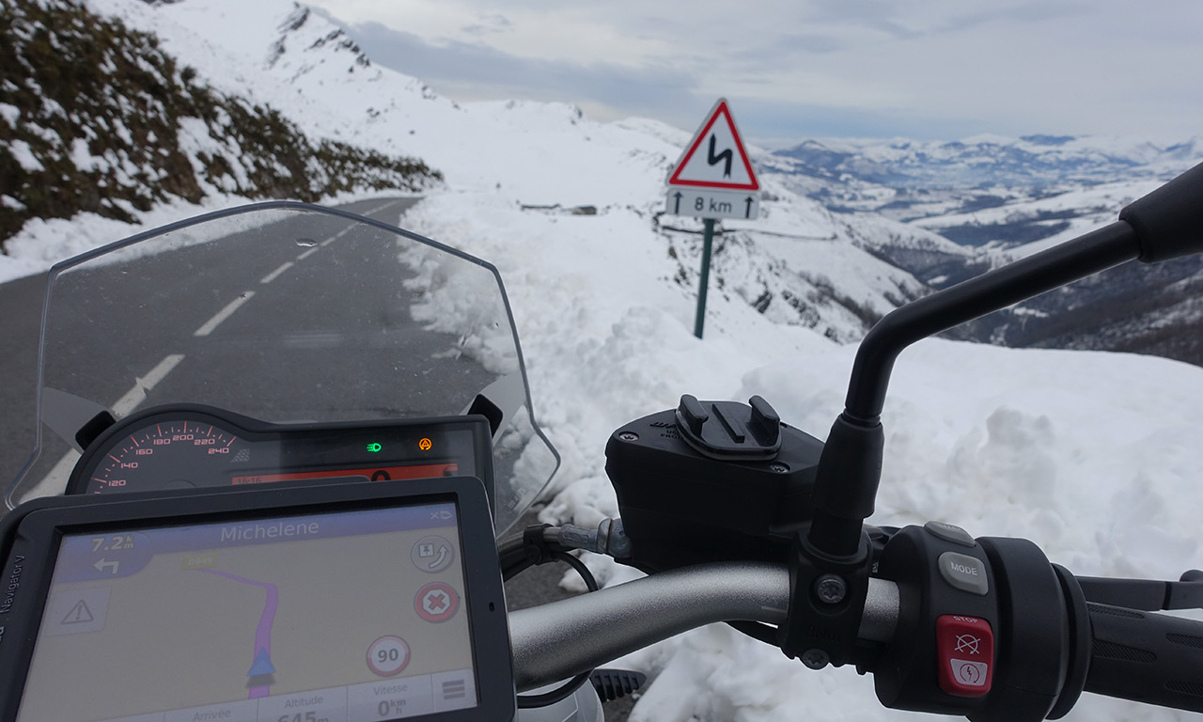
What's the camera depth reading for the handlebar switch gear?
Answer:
32.7 centimetres.
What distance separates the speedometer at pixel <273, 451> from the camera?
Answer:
46.8 centimetres.
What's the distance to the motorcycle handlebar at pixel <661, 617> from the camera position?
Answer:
36.1 centimetres.
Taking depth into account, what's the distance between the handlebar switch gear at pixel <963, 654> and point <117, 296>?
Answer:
50.1 centimetres.
